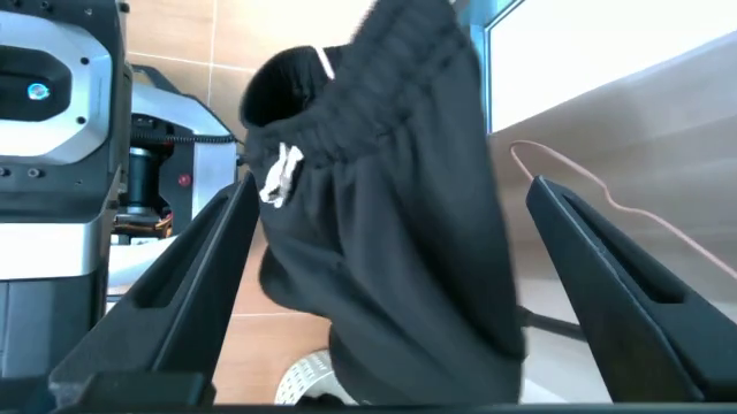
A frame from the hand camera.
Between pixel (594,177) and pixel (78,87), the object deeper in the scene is pixel (594,177).
